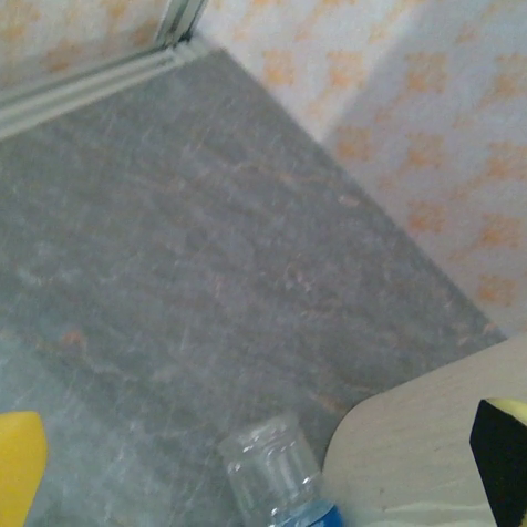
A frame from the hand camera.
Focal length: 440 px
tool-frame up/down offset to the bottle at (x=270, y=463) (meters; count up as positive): -0.235
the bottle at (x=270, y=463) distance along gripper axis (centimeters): 18.2
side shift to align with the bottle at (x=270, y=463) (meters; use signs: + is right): 0.012
